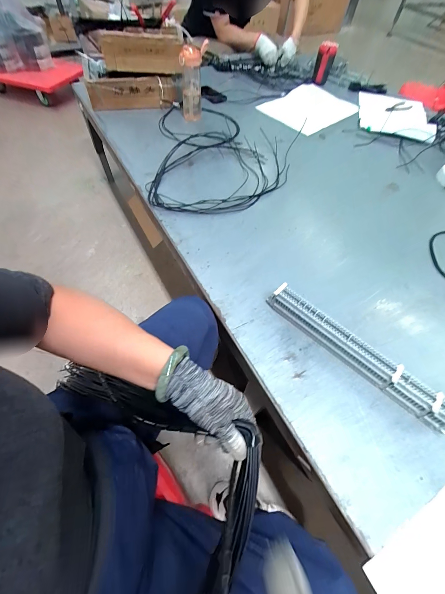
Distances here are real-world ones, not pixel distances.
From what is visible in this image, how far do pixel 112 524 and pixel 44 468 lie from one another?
0.629ft

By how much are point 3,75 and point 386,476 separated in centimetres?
274.0

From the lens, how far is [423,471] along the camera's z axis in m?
0.443

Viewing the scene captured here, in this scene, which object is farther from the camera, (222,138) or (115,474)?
(222,138)

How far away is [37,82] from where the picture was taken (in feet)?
5.527

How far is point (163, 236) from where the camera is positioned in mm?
741

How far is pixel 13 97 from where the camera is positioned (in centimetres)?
176.8

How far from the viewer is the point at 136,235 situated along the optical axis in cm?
126.2

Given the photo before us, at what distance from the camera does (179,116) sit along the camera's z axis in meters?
1.044

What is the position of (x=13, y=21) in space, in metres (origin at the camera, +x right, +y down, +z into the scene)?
(-1.219, -1.603, 1.549)

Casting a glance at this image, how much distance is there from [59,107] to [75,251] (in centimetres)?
108.8

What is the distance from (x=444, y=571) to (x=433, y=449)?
0.159 m

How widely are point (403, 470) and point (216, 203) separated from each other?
0.712m

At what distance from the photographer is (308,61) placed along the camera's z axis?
170.0 centimetres

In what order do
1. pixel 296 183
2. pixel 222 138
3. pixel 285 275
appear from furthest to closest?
pixel 222 138 → pixel 296 183 → pixel 285 275

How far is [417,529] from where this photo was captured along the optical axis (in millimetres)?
400

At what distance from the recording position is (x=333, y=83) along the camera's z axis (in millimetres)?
1488

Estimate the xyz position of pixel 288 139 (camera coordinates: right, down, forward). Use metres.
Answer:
(0.255, -0.610, 1.030)

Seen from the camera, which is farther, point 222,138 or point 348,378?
point 222,138

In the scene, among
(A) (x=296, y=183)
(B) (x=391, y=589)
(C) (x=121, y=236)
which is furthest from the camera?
(C) (x=121, y=236)

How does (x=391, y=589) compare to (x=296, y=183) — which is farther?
(x=296, y=183)

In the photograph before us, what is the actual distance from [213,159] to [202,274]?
510mm

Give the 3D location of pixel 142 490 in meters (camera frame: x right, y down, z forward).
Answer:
(-0.108, 0.260, 0.357)
